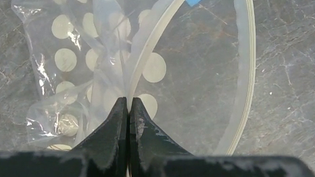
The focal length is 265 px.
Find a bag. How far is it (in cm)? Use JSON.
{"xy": [81, 21], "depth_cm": 32.6}
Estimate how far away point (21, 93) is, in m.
0.342
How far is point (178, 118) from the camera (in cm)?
31.4
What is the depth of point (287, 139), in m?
0.297
